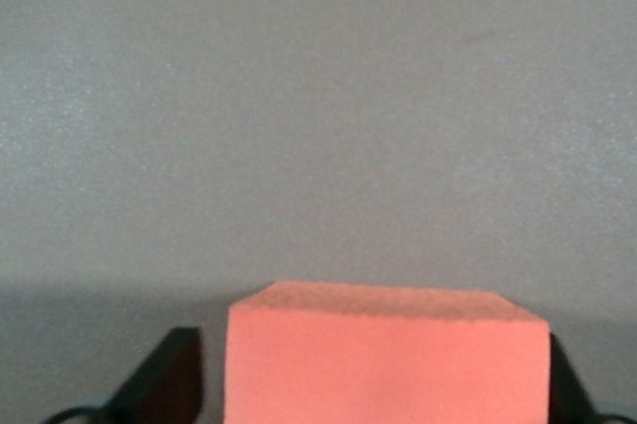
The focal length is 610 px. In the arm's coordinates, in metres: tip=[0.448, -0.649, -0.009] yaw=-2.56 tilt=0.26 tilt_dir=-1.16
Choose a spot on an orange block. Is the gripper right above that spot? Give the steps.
Orange block: at (377, 398)
Where the gripper would land: (364, 368)
Error right in the image ≈ 0.004 m
Error up in the image ≈ 0.004 m
Image right, in the arm's axes = (cos(yaw), sin(yaw)) = (cos(-2.56), sin(-2.56)) = (-0.836, -0.549)
Image up, in the arm's axes = (-sin(yaw), cos(yaw)) = (0.549, -0.836)
Move = error right × image right + error up × image up = 0.004 × (-0.836, -0.549) + 0.004 × (0.549, -0.836) = (-0.001, -0.006) m
Goal = tip + move = (0.448, -0.649) + (-0.001, -0.006) = (0.447, -0.655) m
Distance to move = √((-0.001)² + (-0.006)²) = 0.006 m
Lined up (within 0.02 m)? 0.006 < 0.02, so yes
